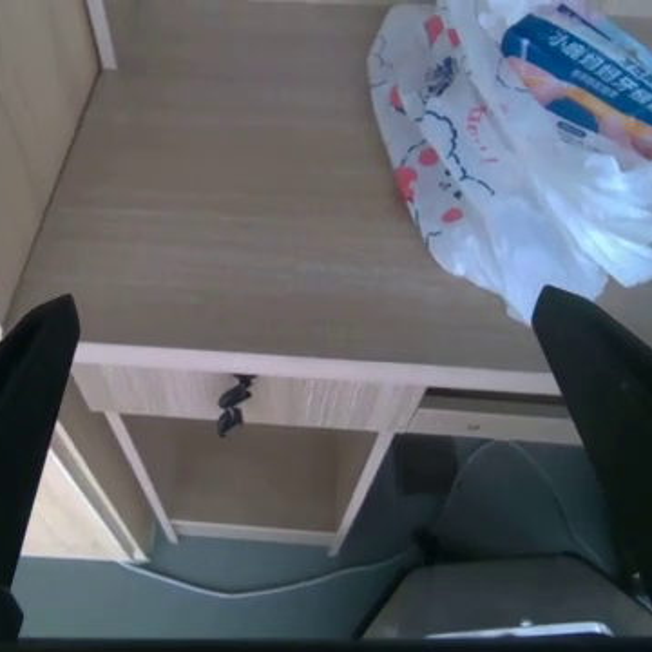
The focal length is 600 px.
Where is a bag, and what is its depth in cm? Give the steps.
Position in the image: (540, 210)
Endpoints: (439, 261), (555, 120)
Apparent size = √((555 − 439)² + (261 − 120)²) = 183 px
Physical size ≈ 11.7 cm
Depth = focal length × physical size ÷ apparent size = 600 × 11.7 ÷ 183 = 38.4 cm
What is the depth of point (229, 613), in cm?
96.9
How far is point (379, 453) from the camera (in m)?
0.629
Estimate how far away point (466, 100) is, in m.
0.429
